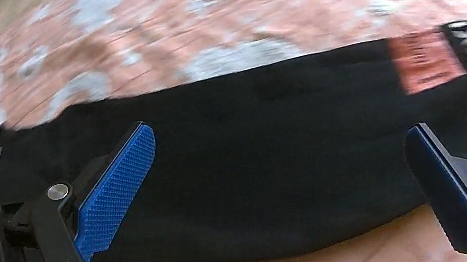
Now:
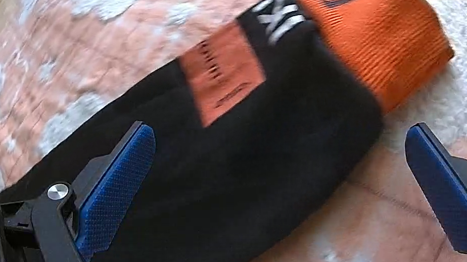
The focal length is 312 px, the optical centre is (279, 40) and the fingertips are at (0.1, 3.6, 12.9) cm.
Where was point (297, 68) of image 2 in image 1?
out of view
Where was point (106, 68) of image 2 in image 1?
[298, 25]
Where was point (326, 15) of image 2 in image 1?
out of view
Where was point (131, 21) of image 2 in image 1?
out of view
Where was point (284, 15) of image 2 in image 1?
out of view
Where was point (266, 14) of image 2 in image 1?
[461, 31]
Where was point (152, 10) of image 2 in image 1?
out of view
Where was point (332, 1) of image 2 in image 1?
out of view
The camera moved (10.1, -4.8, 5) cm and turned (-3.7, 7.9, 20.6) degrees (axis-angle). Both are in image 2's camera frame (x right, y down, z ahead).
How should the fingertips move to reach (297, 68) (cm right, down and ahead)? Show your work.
Match in image 1: out of view, so can't triangulate
Depth by eye ≈ 13.6 cm
Right of the camera = (x − centre x) × depth ÷ focal length = (297 − 279) × 13.6 ÷ 312 = 0.8 cm
Down from the camera = (y − centre y) × depth ÷ focal length = (68 − 40) × 13.6 ÷ 312 = 1.2 cm
From the fingertips = (right, down, depth) − fingertips = (0.8, 1.2, 13.6) − (0.1, 3.6, 12.9) = (0.7, -2.4, 0.7) cm
Would the fingertips close on that exact spot? no
